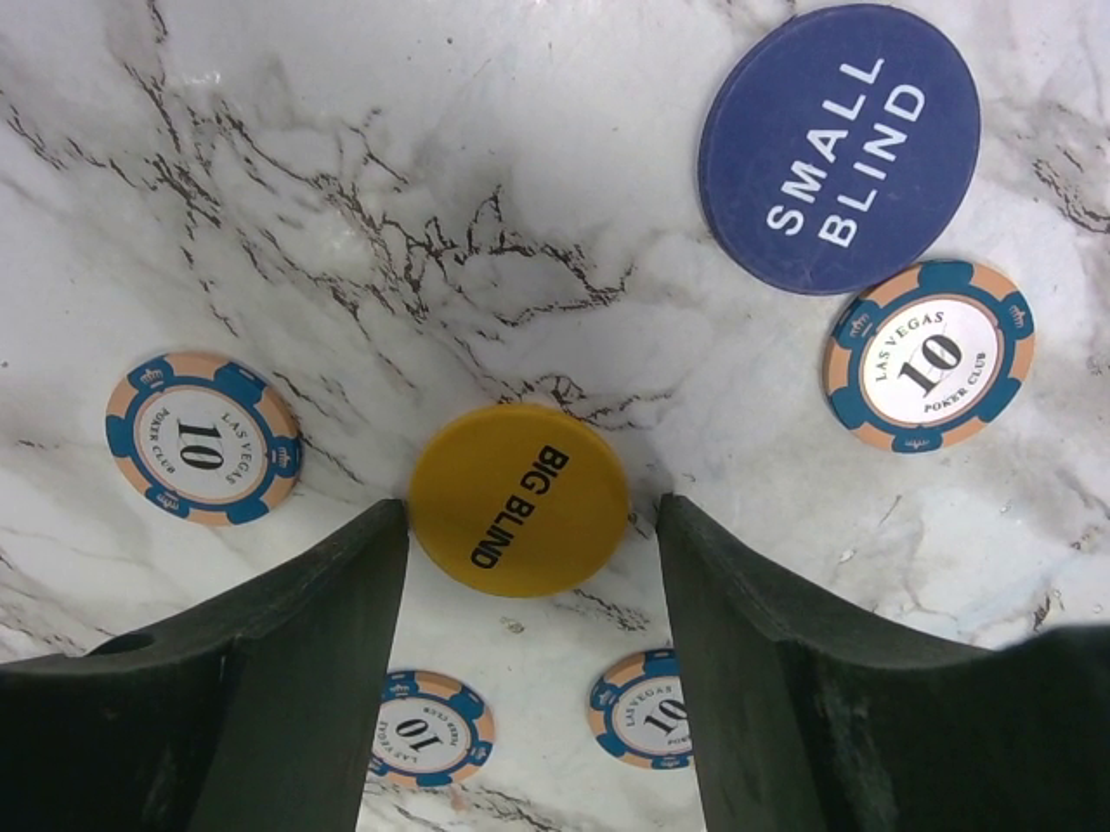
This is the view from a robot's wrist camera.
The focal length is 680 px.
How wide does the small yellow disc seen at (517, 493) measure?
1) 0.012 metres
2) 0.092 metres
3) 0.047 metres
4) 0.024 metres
3
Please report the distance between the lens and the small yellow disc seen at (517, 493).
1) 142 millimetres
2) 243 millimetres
1
